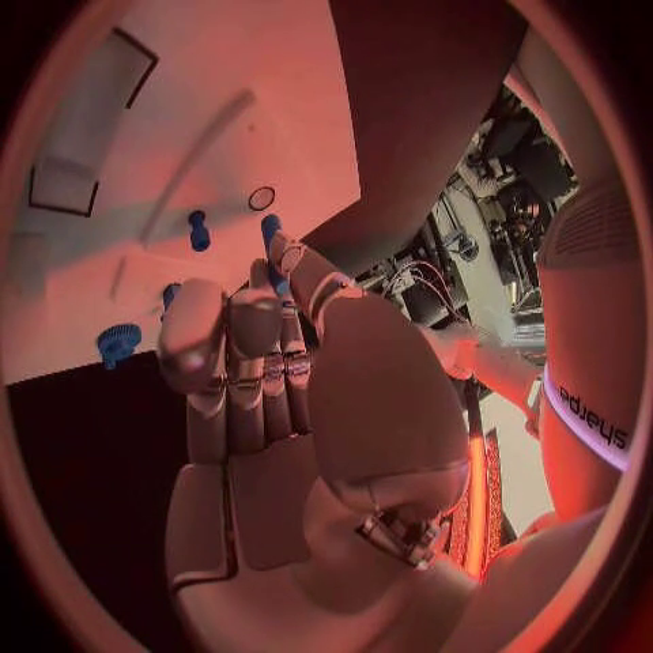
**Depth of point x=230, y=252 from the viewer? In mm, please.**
171 mm

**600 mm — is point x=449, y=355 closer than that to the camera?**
Yes

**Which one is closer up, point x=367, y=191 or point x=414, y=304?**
Point x=367, y=191

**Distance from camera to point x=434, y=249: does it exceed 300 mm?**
Yes

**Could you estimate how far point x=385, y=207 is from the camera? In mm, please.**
269 mm

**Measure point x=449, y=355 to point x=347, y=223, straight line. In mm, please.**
364 mm

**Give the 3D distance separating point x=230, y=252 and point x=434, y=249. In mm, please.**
623 mm

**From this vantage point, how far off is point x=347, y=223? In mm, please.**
265 mm

